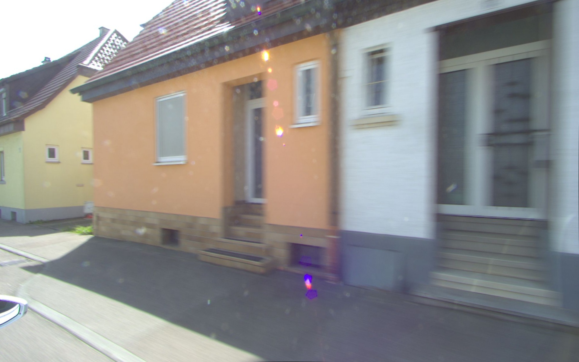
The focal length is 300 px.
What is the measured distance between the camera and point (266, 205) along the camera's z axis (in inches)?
195

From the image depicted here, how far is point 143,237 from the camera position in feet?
22.7

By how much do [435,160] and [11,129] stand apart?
48.5ft

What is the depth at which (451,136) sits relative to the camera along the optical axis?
13.7ft

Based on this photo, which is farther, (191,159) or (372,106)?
(191,159)

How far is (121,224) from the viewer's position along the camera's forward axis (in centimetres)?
749

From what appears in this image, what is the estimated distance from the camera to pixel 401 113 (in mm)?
3831

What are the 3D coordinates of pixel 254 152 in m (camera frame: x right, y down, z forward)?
(-0.74, -0.69, 6.26)

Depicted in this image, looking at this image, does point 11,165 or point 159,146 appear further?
point 11,165

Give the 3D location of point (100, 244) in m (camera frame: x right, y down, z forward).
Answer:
(-4.44, 1.31, 6.95)

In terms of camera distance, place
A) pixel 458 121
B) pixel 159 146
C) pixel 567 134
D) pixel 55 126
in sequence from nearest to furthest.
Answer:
pixel 567 134 → pixel 458 121 → pixel 159 146 → pixel 55 126

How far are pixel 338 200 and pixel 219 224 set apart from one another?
241cm

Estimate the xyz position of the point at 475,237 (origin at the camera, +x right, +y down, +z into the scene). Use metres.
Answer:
(2.38, 0.62, 3.79)

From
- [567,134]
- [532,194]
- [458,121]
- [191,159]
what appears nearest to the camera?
[567,134]

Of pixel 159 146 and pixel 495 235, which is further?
pixel 159 146

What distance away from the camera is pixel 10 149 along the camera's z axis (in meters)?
12.2

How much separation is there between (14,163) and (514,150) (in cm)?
1625

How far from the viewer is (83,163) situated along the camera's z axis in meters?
13.0

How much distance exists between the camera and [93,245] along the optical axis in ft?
22.7

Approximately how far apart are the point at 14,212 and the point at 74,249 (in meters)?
8.81

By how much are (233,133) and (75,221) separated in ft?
30.2

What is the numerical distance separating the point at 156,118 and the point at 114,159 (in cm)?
202

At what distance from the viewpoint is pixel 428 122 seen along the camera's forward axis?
3.66 metres
